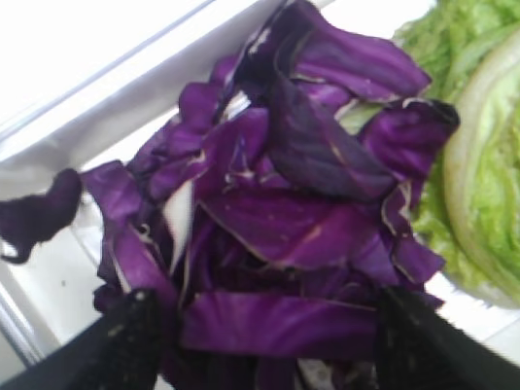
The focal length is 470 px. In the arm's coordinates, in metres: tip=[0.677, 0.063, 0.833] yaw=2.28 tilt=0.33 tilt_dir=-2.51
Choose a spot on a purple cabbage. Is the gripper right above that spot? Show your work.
Purple cabbage: at (283, 244)
Going straight down, the gripper lands at: (267, 316)
Error right in the image ≈ 0.003 m
Error up in the image ≈ 0.019 m
Image right, in the arm's axes = (cos(yaw), sin(yaw)) = (cos(2.28), sin(2.28)) = (-0.651, 0.759)
Image up, in the arm's axes = (-sin(yaw), cos(yaw)) = (-0.759, -0.651)
Move = error right × image right + error up × image up = 0.003 × (-0.651, 0.759) + 0.019 × (-0.759, -0.651) = (-0.016, -0.010) m
Target = tip + move = (0.677, 0.063) + (-0.016, -0.010) = (0.661, 0.053) m
Distance to move = √((-0.016)² + (-0.010)²) = 0.019 m
Lined up (within 0.02 m)? 0.019 < 0.02, so yes
